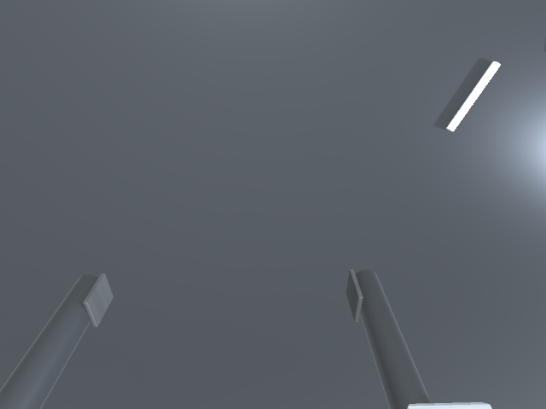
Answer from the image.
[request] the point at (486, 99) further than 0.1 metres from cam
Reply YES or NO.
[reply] YES.
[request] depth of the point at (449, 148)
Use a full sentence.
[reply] The depth of the point at (449, 148) is 0.201 metres.
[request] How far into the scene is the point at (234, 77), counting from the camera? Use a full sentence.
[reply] The z-distance from the camera to the point at (234, 77) is 0.165 metres.
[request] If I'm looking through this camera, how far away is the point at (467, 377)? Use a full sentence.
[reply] The photo places the point at (467, 377) at a depth of 0.311 metres.
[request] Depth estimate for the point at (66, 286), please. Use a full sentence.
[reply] The estimated depth of the point at (66, 286) from the camera is 0.202 metres.
